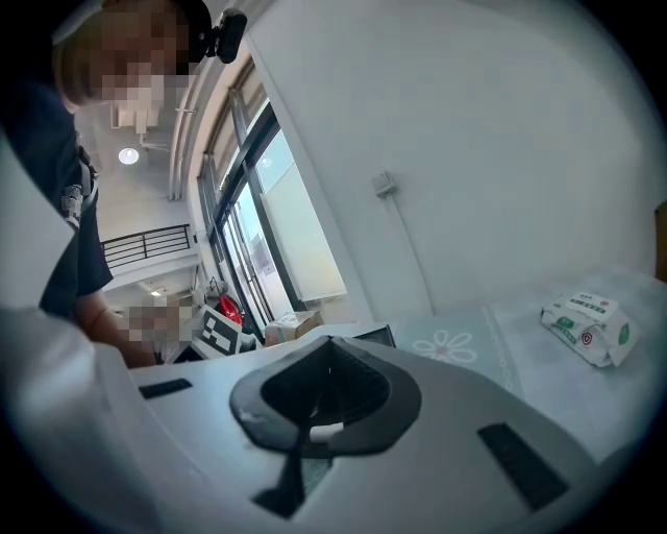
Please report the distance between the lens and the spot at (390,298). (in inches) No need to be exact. 27 in from the camera.
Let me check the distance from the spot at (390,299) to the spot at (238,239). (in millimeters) Looks like 2300 mm.
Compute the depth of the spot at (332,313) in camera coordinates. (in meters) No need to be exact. 1.47 m, roughly.
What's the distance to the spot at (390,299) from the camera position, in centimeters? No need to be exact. It's roughly 70 cm from the lens.
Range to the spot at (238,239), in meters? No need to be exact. The spot at (238,239) sits about 2.15 m away.
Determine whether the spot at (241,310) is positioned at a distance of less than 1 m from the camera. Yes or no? no
